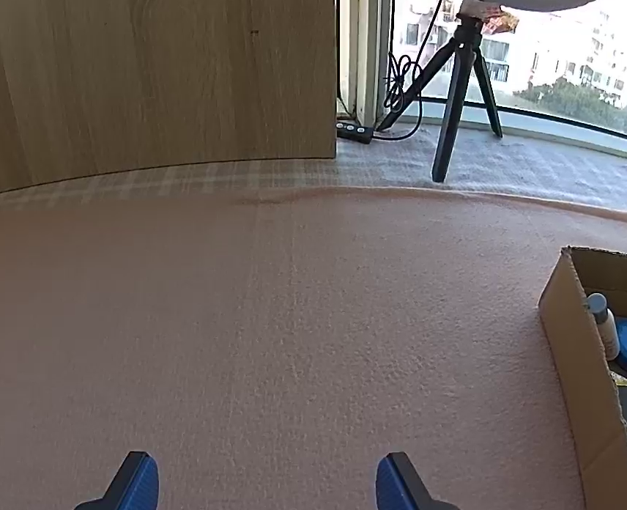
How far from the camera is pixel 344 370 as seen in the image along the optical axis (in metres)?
0.297

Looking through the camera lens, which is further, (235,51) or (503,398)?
(235,51)

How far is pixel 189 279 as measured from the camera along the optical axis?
0.362 m

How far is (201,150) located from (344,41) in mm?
237

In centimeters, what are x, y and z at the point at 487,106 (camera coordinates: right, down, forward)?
(23.1, -20.4, 55.1)

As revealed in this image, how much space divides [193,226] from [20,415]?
0.756 ft

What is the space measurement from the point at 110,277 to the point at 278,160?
0.778 ft

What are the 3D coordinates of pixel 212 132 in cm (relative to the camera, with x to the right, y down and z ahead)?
(-11.0, -14.2, 49.2)

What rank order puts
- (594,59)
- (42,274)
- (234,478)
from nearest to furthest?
1. (234,478)
2. (42,274)
3. (594,59)

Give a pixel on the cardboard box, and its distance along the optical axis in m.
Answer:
[575,342], 0.272 m

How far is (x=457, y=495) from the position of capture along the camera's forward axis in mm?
230

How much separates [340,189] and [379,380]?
0.744ft

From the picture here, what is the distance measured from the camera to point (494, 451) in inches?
9.89

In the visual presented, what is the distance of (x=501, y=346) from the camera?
1.036 ft

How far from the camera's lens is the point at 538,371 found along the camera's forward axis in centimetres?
29.9

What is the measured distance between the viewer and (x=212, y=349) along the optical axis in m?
0.308

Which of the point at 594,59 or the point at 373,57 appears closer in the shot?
the point at 373,57

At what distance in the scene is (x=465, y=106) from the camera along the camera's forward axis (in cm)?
62.0
